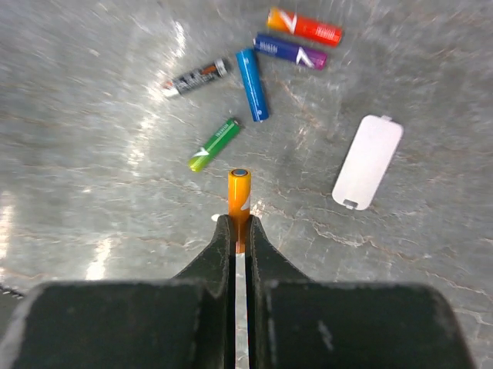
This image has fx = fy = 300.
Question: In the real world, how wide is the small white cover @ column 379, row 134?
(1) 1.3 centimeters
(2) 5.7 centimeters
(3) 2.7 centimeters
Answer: (3) 2.7 centimeters

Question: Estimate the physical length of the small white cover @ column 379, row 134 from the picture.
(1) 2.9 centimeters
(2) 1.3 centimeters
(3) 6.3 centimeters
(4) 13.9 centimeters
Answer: (3) 6.3 centimeters

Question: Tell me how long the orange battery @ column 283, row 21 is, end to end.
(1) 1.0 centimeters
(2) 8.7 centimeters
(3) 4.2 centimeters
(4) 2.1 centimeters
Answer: (3) 4.2 centimeters

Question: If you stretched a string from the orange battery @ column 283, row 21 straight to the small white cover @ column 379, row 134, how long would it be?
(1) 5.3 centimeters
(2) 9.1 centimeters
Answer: (2) 9.1 centimeters

